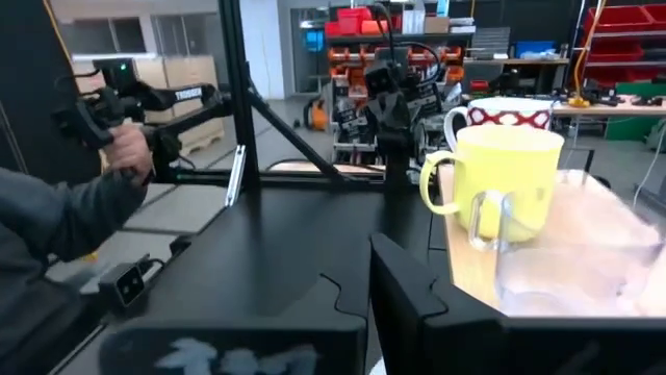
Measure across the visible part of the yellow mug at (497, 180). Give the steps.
Physical size ≈ 11.0 cm
Opposite edges: (424, 164), (551, 192)
Size in pixels = sqrt((551 - 424)^2 + (192 - 164)^2) = 130 px
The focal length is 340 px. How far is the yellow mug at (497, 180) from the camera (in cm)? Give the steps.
Depth = focal length * physical size / size in pixels = 340 * 11.0 / 130 = 28.8 cm
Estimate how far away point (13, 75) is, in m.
1.862
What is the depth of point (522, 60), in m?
2.754
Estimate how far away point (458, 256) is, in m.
0.286
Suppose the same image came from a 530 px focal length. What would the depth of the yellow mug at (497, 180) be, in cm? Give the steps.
Depth = focal length * physical size / size in pixels = 530 * 11.0 / 130 = 44.8 cm
